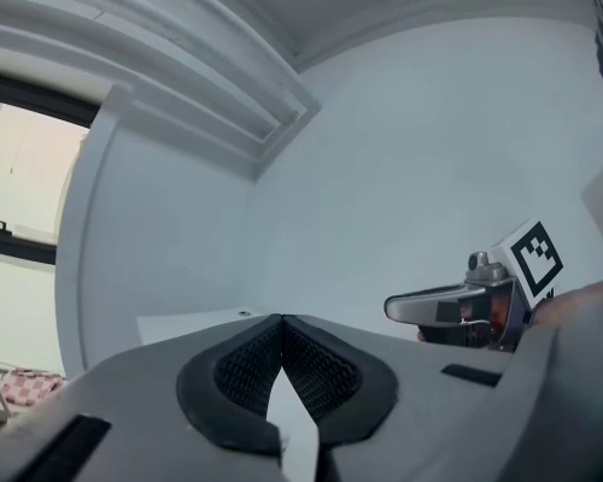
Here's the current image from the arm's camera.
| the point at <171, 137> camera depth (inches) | 30 |
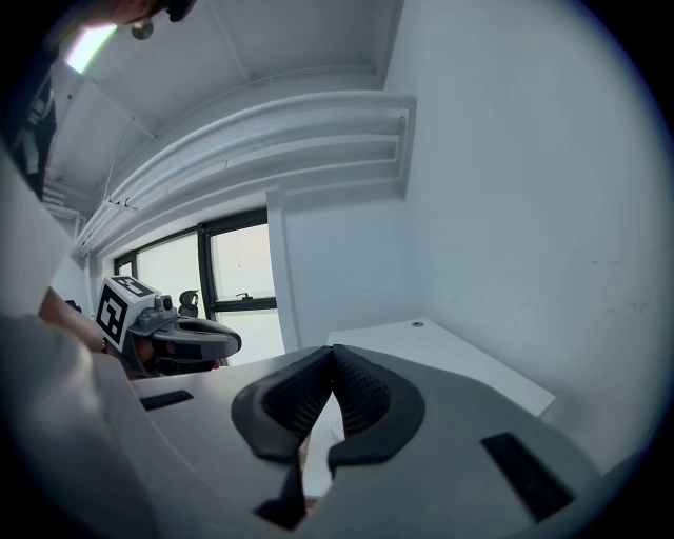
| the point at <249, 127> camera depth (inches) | 27 |
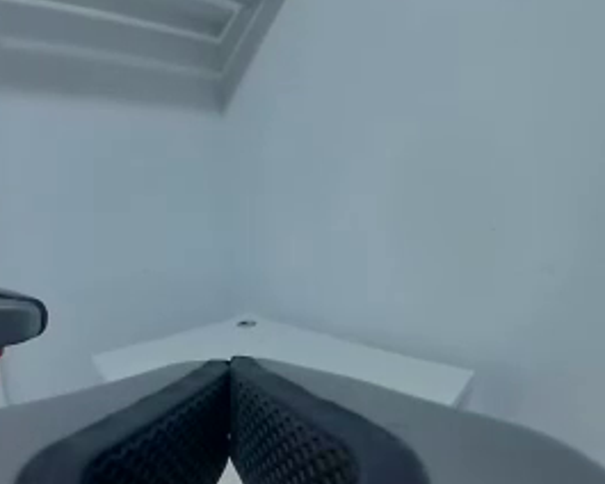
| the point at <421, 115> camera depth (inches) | 33 |
